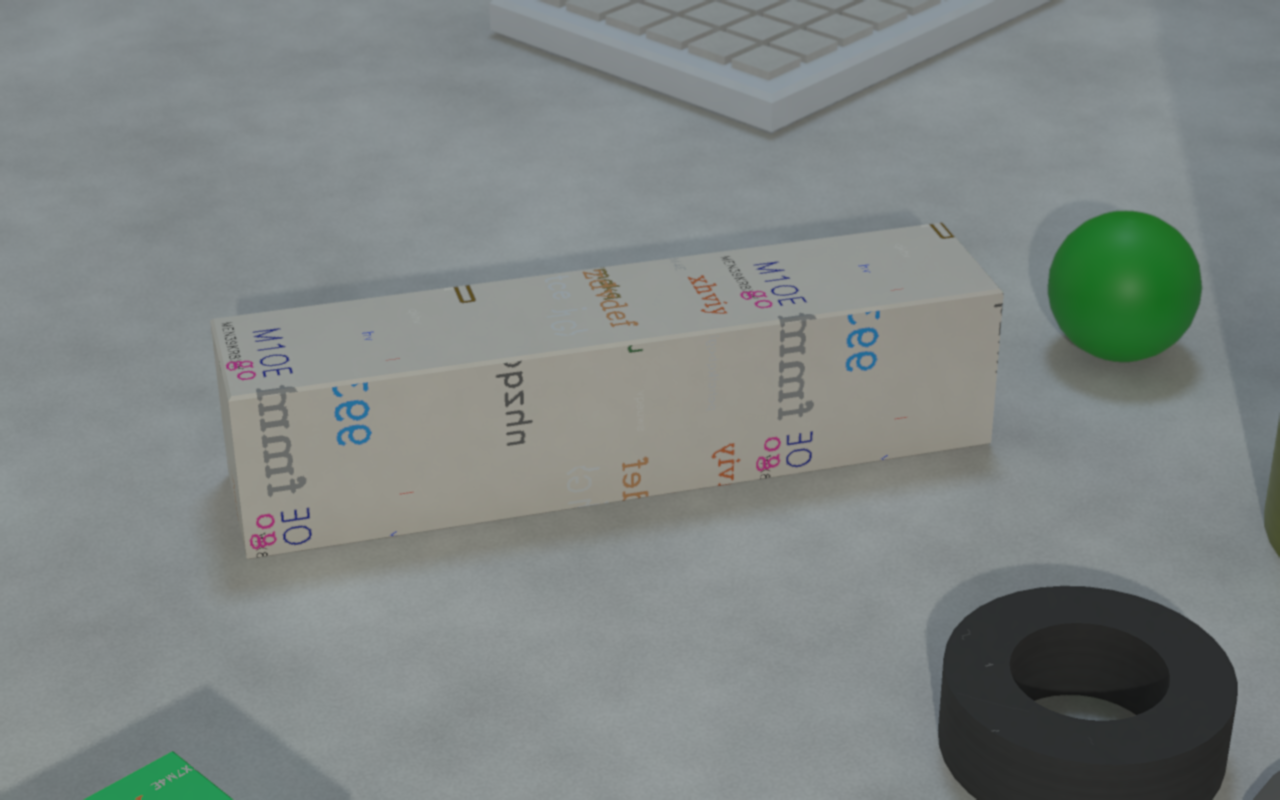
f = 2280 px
camera range to point (1022, 567):
52.4 cm
distance camera to the ball near (1124, 286):
57.9 cm
point (307, 459) or point (649, 35) in front:
Point (307, 459)
